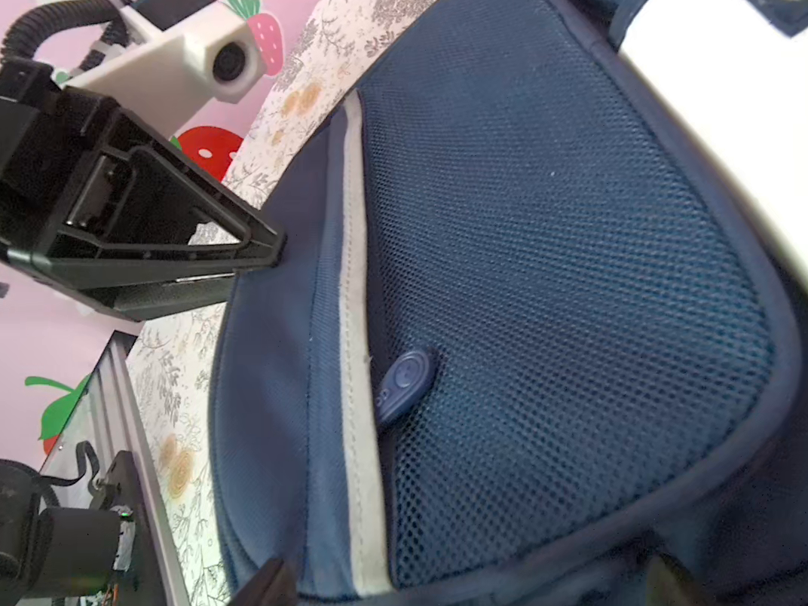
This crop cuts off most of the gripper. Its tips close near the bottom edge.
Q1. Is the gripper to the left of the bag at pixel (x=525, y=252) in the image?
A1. yes

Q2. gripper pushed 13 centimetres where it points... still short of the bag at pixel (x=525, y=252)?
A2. no

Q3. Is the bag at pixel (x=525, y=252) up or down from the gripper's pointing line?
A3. up

